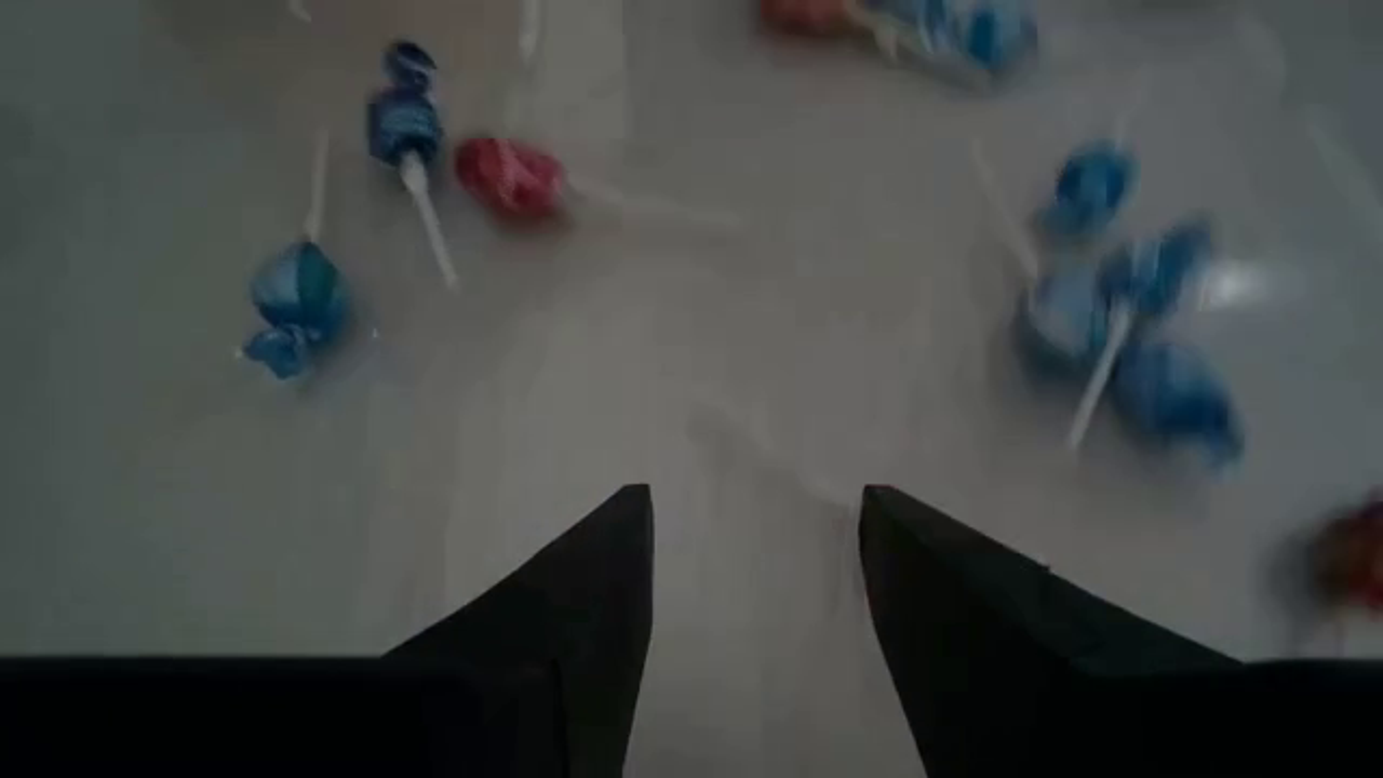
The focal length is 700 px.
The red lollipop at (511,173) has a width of 2.0cm.
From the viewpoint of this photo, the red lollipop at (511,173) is 18.6cm away.
